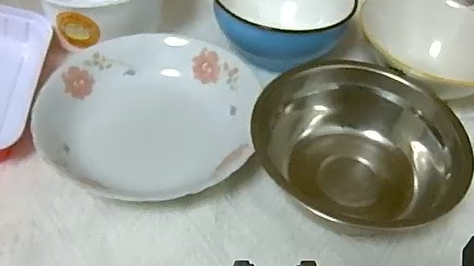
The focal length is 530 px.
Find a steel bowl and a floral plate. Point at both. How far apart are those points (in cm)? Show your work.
Steel bowl: pixel (364, 152), depth ≈ 44.6 cm
Floral plate: pixel (144, 124), depth ≈ 43.8 cm
Difference across the image ≈ 18.9 cm
Depth difference = 44.6 − 43.8 = 0.8 cm
Straight-line distance = √(difference across the image² + depth difference²) = √(18.9² + 0.8²) = 18.9 cm
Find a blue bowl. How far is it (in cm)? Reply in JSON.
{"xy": [284, 12], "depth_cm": 53.9}
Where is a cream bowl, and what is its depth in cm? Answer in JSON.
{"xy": [437, 40], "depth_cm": 53.3}
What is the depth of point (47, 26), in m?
0.468
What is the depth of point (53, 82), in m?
0.413
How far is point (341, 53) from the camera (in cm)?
53.6
